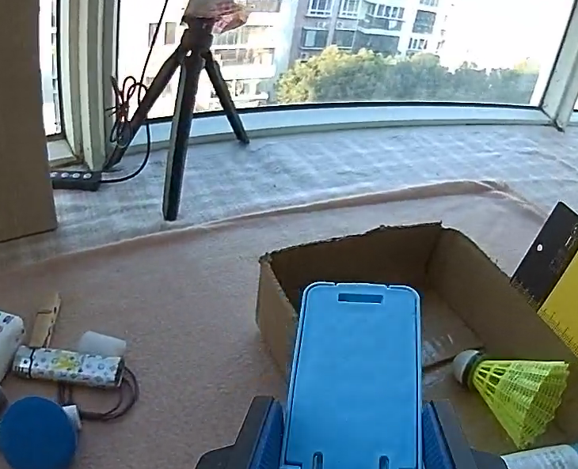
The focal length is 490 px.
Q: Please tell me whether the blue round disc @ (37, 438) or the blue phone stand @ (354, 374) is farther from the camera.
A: blue round disc
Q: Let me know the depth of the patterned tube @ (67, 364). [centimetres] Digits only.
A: 29.3
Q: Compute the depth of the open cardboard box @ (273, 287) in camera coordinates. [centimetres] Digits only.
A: 30.1
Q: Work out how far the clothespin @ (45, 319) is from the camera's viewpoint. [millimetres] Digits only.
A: 326
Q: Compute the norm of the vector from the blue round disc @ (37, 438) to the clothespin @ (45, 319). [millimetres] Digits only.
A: 111
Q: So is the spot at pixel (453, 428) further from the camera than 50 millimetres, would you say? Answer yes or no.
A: Yes
